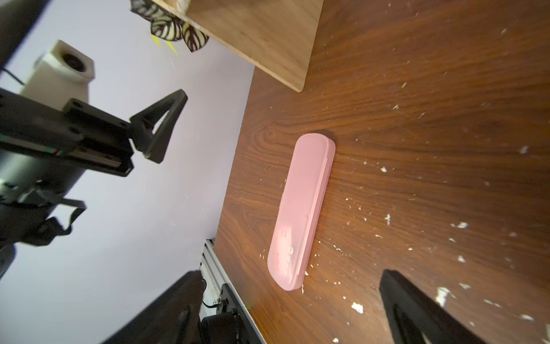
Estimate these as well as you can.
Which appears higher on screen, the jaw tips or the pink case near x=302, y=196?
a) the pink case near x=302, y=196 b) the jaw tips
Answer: a
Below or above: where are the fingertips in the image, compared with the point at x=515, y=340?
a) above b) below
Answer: a
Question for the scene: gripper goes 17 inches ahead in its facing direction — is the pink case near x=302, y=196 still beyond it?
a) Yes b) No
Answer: b
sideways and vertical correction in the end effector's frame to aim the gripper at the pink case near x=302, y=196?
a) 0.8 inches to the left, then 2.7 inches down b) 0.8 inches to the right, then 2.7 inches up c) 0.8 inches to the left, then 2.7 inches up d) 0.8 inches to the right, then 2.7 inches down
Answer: d
